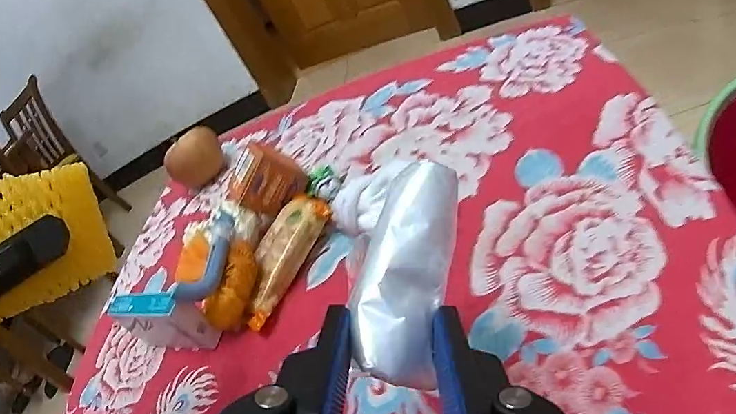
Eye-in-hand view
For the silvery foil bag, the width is 2.7 centimeters.
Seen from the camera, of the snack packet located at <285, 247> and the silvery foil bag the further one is the snack packet.
